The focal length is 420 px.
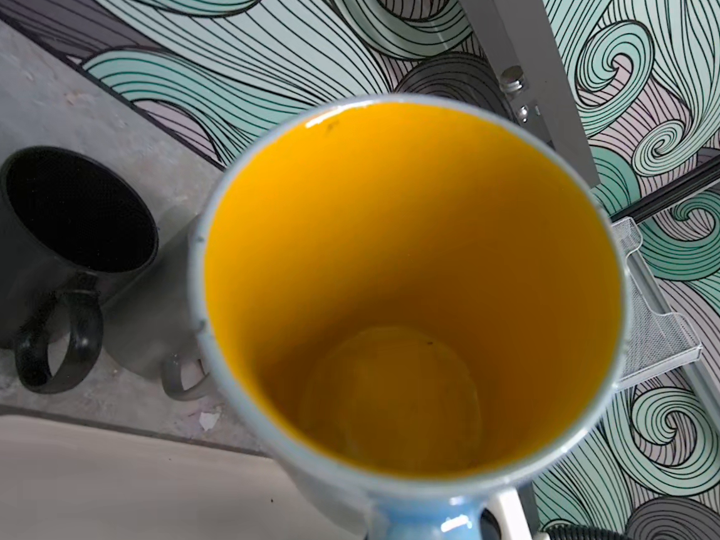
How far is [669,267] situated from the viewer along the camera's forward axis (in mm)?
713

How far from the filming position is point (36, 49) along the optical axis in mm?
450

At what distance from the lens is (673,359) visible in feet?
2.018

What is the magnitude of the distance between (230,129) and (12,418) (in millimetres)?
394

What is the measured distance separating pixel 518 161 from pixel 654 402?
2.564 feet

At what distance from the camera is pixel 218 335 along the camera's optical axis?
64 mm

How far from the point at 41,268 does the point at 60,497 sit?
0.432ft

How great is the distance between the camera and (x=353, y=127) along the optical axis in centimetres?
8.5

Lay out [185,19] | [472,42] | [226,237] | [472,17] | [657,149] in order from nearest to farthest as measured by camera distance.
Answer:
1. [226,237]
2. [472,17]
3. [185,19]
4. [472,42]
5. [657,149]

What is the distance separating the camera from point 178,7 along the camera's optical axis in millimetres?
483

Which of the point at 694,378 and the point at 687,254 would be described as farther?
the point at 687,254

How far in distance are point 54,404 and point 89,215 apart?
0.119 meters

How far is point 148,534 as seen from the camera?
0.303 metres

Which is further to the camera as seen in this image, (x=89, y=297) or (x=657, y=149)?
(x=657, y=149)

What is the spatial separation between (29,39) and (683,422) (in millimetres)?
971

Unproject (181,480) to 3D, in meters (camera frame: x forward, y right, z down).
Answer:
(0.337, -0.132, 0.151)

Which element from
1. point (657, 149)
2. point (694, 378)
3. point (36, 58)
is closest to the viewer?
point (36, 58)

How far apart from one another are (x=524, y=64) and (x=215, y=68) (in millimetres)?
345

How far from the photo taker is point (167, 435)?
0.350 m

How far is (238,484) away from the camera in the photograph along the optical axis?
0.369 metres

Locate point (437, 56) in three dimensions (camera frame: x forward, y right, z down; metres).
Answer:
(0.552, 0.103, -0.255)

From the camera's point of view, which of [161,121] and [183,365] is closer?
[183,365]

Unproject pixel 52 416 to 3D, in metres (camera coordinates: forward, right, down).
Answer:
(0.304, -0.194, 0.090)
